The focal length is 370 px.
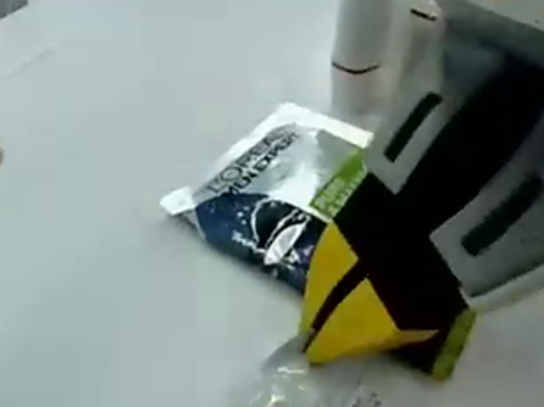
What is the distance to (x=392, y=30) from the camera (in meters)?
0.21

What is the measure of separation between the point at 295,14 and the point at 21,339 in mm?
426

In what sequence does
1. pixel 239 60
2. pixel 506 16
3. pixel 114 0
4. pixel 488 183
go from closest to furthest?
pixel 506 16 < pixel 488 183 < pixel 239 60 < pixel 114 0

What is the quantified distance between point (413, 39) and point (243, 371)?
201mm

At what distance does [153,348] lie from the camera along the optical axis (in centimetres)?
14.0

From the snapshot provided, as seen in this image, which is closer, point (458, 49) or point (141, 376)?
point (458, 49)

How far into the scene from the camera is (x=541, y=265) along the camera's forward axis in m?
0.07

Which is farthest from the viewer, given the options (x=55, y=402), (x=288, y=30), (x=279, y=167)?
(x=288, y=30)

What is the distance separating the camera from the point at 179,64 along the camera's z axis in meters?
0.32

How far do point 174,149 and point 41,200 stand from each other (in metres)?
0.09

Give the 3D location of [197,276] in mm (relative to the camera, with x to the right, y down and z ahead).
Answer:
(-34, 32, 164)

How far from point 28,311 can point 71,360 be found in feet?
0.13

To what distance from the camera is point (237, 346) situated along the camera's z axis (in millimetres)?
141

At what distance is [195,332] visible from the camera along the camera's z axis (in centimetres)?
14.5

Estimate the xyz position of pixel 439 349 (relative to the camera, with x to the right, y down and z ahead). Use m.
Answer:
(0.068, 0.060, 0.133)

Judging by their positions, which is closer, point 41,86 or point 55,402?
point 55,402

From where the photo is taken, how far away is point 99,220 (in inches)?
7.50

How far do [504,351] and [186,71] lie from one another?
1.018 ft

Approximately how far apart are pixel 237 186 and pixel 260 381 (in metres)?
0.10

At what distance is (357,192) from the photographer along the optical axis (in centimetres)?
12.4

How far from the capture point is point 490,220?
0.267 ft

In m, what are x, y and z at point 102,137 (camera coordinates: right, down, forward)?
(-0.122, -0.049, 0.245)
